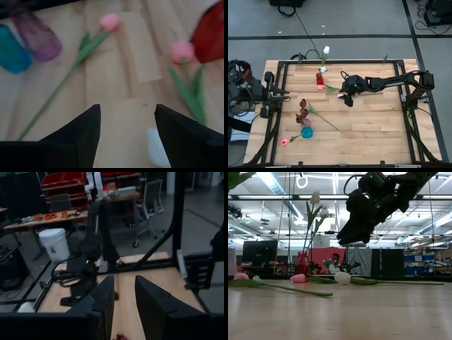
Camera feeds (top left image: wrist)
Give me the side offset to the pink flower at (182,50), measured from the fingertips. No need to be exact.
I'd say 10 cm to the right.

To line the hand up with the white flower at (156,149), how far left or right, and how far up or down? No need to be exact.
Approximately 4 cm to the right and 9 cm down.

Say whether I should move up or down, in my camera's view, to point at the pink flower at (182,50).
Looks like up.

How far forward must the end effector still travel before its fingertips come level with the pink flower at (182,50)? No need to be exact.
15 cm or so.

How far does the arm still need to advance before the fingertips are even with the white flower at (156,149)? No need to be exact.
Approx. 6 cm.

